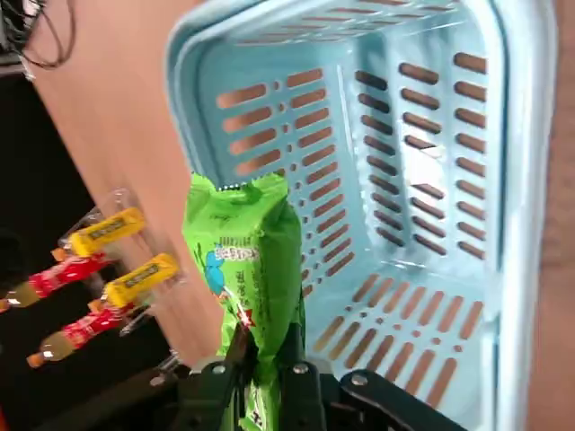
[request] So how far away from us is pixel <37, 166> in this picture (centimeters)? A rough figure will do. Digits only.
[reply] 107
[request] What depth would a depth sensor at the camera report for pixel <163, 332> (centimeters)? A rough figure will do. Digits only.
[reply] 138
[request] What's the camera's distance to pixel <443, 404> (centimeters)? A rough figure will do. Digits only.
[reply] 26
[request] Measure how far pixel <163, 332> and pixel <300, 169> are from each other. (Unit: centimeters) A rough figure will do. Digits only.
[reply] 126
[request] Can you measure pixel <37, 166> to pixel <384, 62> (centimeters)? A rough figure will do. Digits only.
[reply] 115
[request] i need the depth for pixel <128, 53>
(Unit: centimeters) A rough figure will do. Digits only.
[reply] 61
